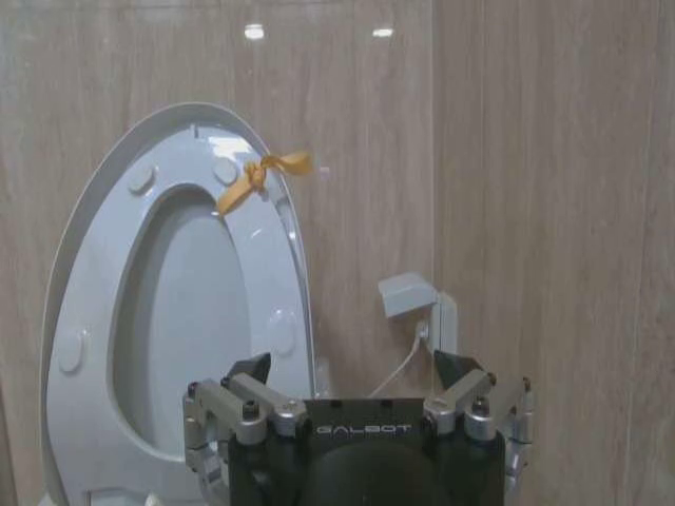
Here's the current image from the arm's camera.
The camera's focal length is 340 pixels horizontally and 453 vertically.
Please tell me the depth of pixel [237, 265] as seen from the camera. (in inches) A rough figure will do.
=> 21 in.
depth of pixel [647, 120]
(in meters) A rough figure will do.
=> 0.27 m.
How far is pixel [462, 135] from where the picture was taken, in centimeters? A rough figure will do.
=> 63 cm.
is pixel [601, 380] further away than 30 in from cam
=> No.
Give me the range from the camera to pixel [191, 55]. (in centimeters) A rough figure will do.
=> 76 cm.
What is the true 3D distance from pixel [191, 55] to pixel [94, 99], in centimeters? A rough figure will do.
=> 23 cm.
